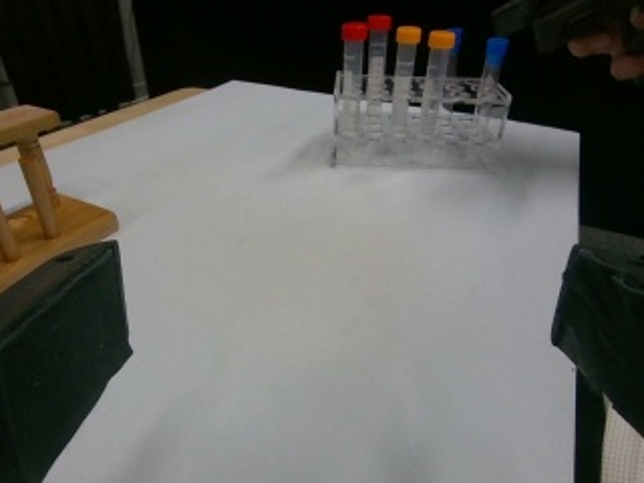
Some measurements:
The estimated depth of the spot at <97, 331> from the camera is 7.4 centimeters.
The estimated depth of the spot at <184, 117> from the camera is 55.0 centimeters.
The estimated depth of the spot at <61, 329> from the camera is 6.5 centimeters.
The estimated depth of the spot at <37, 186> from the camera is 26.4 centimeters.
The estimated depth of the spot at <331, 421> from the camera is 19.8 centimeters.
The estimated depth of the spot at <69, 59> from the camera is 214.2 centimeters.
